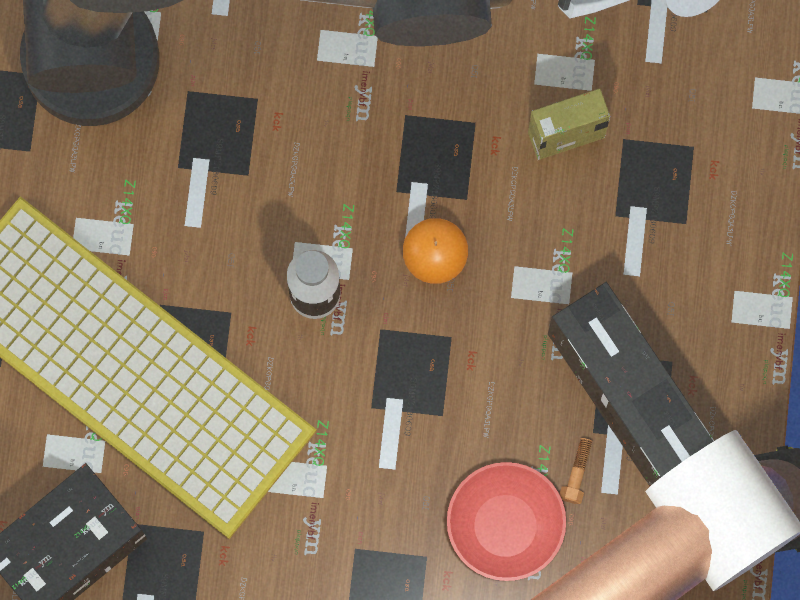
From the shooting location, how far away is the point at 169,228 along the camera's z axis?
128.89 inches

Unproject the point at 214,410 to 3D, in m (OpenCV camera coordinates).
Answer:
(-0.173, 0.103, 3.227)

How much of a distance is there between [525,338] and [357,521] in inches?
9.21

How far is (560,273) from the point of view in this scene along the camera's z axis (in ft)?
10.716

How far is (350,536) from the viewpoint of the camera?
3.219 metres

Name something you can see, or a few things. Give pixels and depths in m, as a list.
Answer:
- keyboard (139, 374): 3.232 m

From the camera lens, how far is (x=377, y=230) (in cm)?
327.4

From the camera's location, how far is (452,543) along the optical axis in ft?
10.436

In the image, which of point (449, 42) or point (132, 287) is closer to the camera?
point (449, 42)

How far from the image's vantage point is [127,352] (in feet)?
10.610

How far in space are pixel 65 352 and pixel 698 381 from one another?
59.3 cm

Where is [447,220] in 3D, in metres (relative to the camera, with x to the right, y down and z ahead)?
(0.044, -0.074, 3.242)

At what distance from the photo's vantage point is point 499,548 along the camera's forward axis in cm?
321.3

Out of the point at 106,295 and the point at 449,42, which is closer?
the point at 449,42

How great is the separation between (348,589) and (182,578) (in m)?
0.154

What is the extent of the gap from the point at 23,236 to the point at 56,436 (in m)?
0.191

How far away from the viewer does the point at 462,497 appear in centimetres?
320.2
